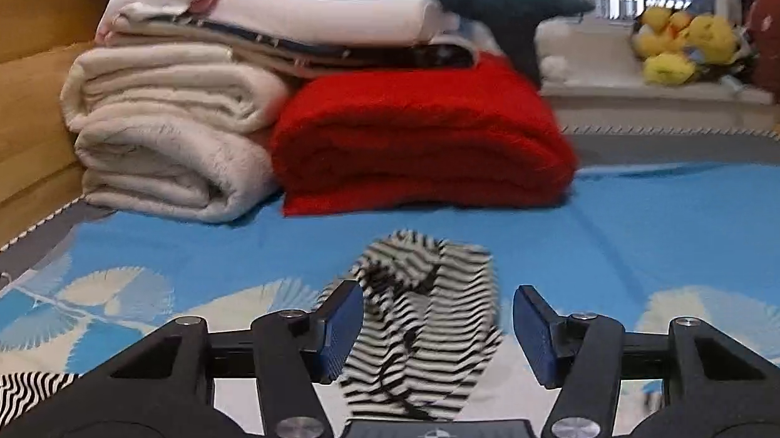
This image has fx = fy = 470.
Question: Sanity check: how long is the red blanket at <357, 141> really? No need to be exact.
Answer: roughly 54 centimeters

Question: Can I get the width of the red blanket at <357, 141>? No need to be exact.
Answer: roughly 25 centimeters

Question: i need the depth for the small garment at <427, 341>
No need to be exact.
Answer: roughly 53 centimeters

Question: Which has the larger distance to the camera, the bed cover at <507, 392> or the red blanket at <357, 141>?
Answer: the red blanket

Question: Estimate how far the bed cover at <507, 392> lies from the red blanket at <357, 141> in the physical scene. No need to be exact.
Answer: roughly 53 centimeters

